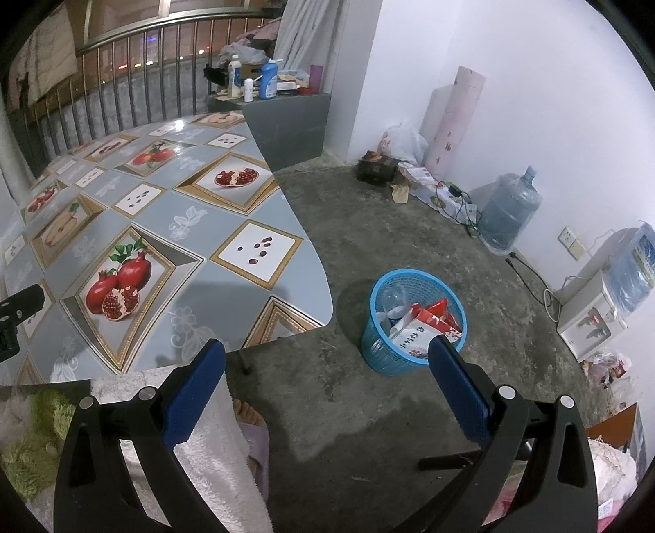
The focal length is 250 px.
depth from camera for the concrete floor @ (x=368, y=410)
Measure in inches.
22.9
